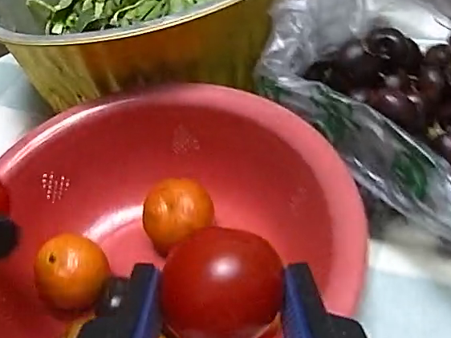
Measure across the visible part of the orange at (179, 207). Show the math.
Actual span ~ 3.8 cm
Opposite edges: (145, 230), (205, 190)
Span in pixels = sqrt((205 - 145)**2 + (230 - 190)**2) = 72 px
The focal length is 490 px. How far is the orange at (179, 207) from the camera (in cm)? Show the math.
Depth = focal length * actual span / span in pixels = 490 * 3.8 / 72 = 25.9 cm
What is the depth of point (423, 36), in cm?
34.0
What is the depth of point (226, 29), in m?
0.269
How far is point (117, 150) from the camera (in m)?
0.279
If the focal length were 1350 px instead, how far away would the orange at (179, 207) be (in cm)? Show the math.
Depth = focal length * actual span / span in pixels = 1350 * 3.8 / 72 = 71.2 cm
